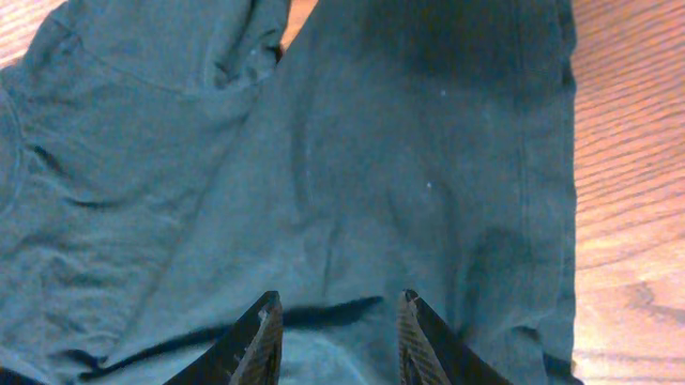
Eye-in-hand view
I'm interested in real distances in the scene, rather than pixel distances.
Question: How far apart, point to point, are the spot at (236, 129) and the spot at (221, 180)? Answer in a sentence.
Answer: The distance is about 3.8cm.

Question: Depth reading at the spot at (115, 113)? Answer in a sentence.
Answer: It's roughly 25.6cm from the lens.

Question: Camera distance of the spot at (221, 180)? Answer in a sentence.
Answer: It's about 24.9cm away.

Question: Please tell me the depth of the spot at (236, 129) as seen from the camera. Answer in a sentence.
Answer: It's 24.0cm away.

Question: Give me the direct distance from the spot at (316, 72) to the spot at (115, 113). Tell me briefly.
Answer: 15.6cm

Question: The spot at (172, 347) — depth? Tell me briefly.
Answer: 27.1cm.

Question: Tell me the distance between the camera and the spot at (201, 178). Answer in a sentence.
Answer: The camera is 25.1cm from the spot at (201, 178).

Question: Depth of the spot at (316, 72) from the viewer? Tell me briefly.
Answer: Roughly 22.3cm.

